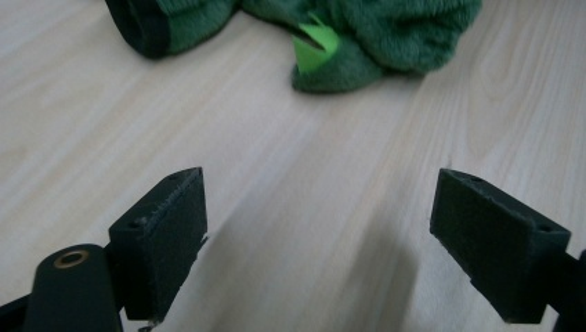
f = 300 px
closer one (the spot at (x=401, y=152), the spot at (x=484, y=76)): the spot at (x=401, y=152)
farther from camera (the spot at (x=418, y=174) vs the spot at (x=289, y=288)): the spot at (x=418, y=174)
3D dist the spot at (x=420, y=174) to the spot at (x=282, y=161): 59 millimeters
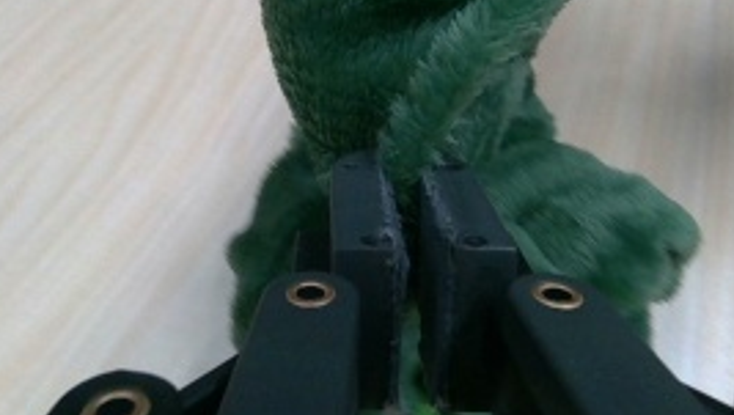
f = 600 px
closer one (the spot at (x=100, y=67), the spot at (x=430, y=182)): the spot at (x=430, y=182)
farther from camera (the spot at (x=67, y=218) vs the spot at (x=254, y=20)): the spot at (x=254, y=20)
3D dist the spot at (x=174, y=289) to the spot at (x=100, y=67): 143 millimeters
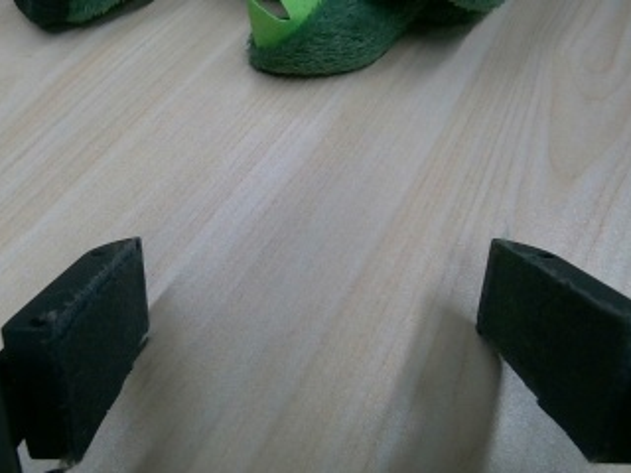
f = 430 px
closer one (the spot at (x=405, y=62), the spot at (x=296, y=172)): the spot at (x=296, y=172)
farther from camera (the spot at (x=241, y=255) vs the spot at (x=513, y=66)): the spot at (x=513, y=66)
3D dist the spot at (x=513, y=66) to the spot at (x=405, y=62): 37 millimeters
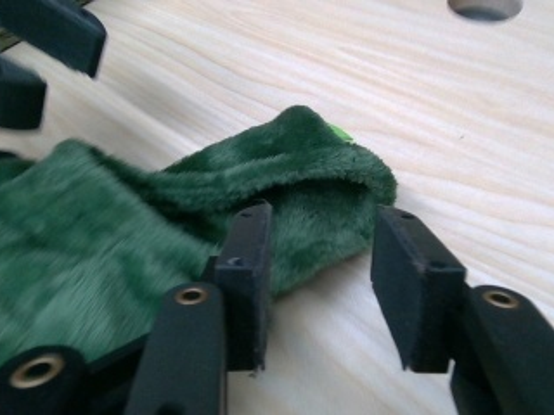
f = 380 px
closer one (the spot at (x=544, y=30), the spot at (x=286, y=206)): the spot at (x=286, y=206)
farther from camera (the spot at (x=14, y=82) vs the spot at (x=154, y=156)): the spot at (x=154, y=156)
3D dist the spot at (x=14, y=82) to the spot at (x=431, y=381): 178 millimeters
